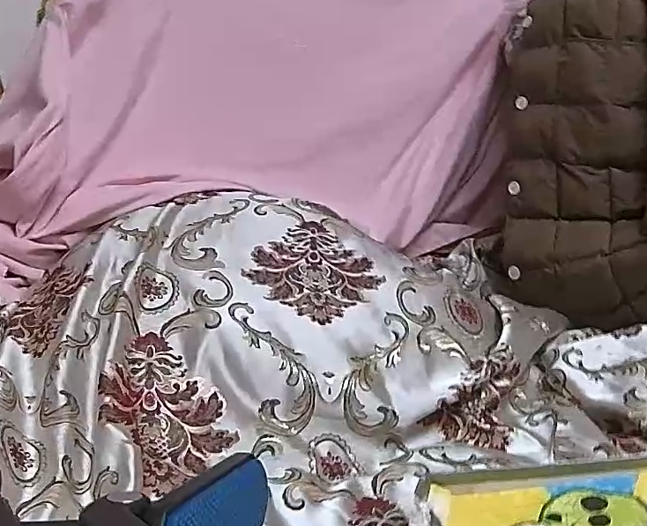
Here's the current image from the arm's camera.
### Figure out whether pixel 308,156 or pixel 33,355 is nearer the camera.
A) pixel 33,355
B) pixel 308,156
A

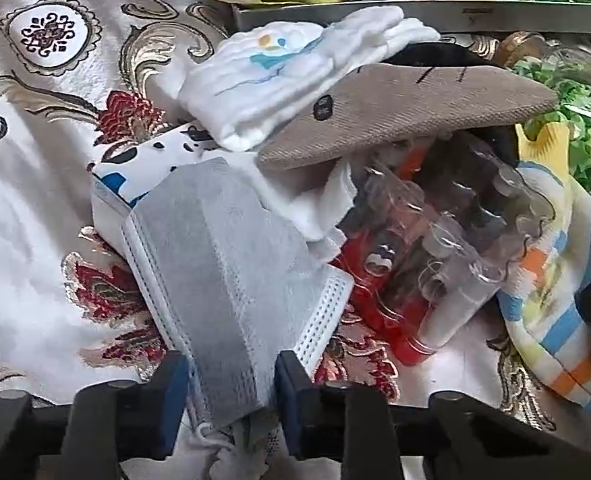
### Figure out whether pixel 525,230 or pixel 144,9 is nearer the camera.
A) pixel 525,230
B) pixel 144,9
A

